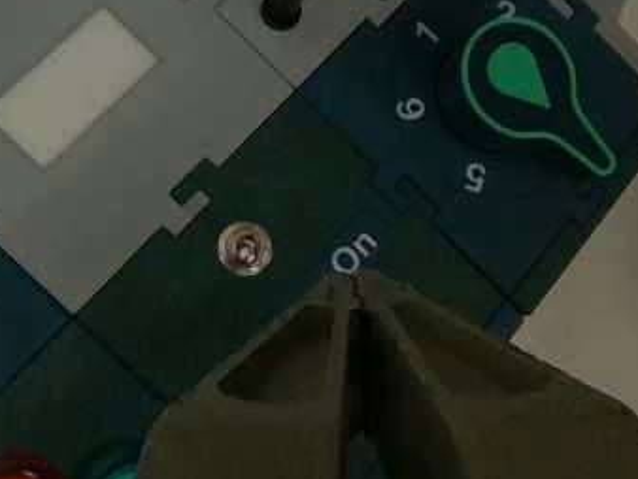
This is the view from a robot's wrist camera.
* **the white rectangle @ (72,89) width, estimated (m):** 0.025
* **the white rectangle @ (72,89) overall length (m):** 0.049
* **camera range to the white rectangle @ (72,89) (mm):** 251
